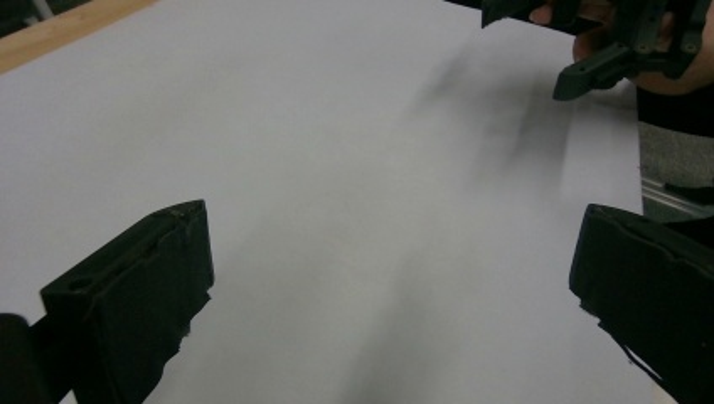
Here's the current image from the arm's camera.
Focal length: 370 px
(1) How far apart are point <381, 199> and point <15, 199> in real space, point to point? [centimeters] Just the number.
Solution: 22.9
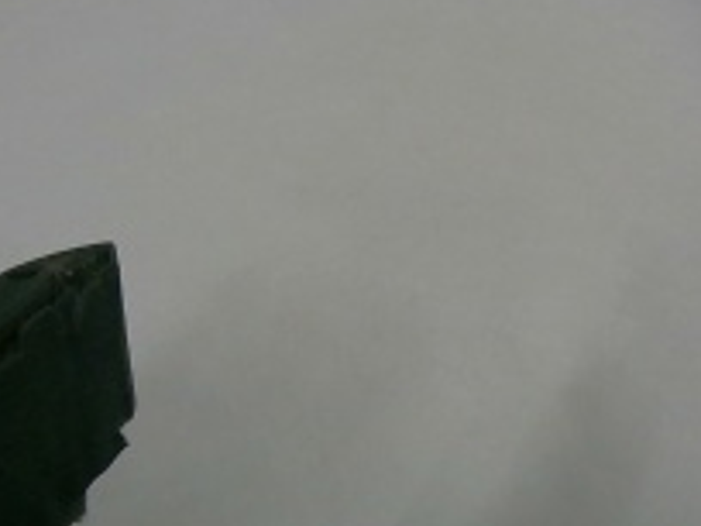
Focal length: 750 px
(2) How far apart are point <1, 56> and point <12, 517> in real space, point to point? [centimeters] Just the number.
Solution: 20.0
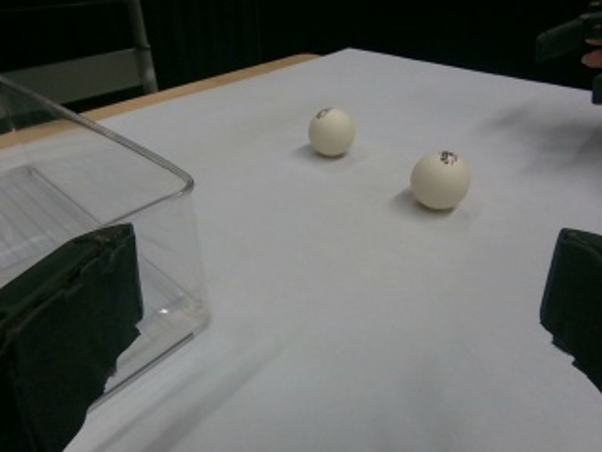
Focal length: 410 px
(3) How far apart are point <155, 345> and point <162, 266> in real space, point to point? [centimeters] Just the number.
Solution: 4.2
